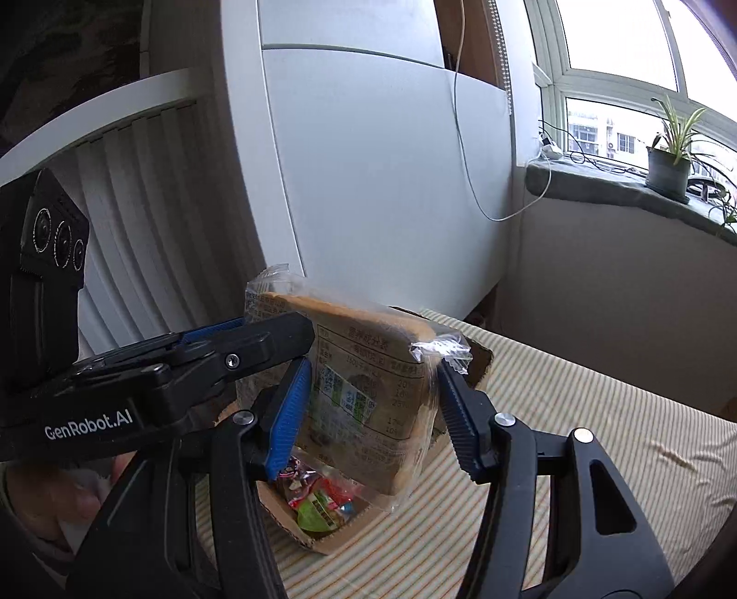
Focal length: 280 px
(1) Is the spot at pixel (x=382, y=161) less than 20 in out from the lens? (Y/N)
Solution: Y
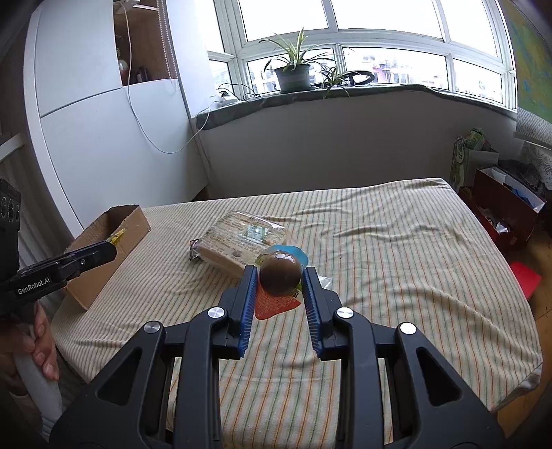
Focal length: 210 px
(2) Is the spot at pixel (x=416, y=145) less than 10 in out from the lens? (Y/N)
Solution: N
